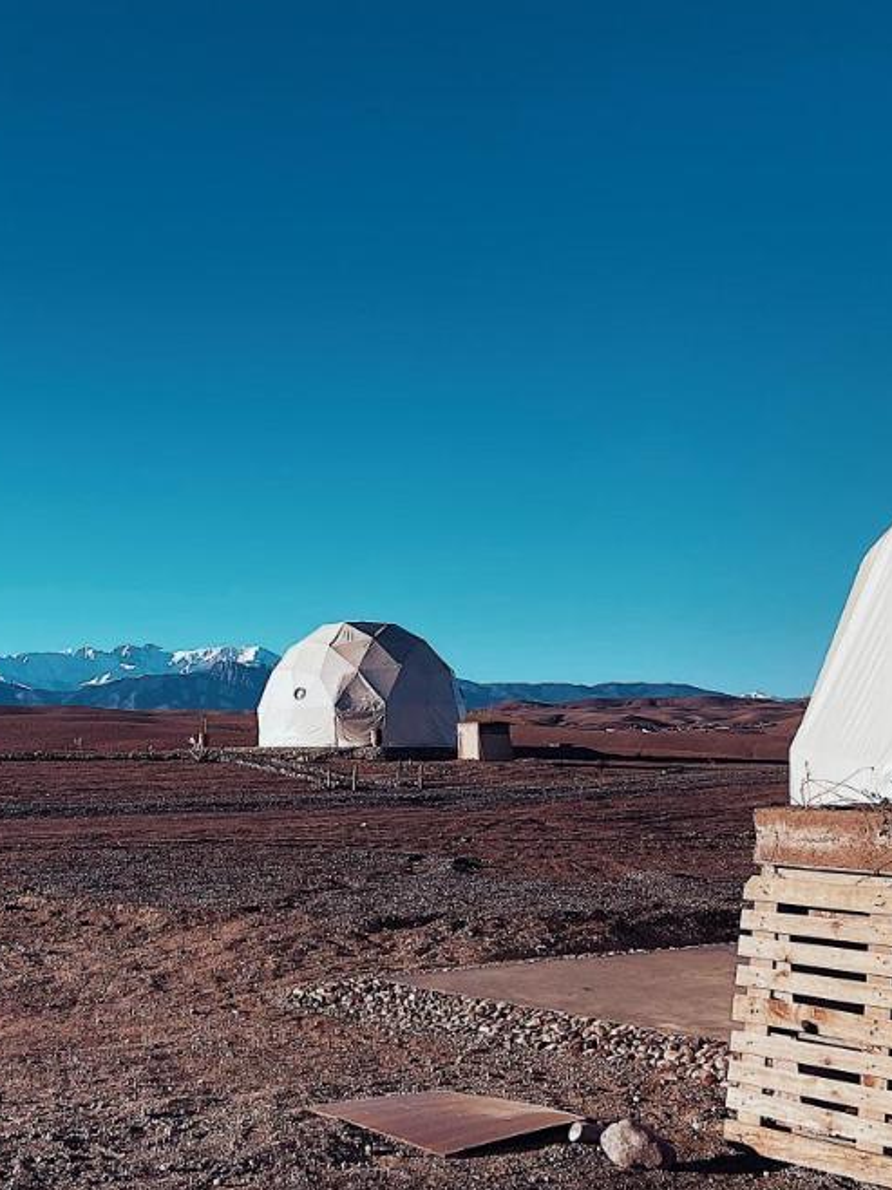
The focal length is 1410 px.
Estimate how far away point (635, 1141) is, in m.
6.74
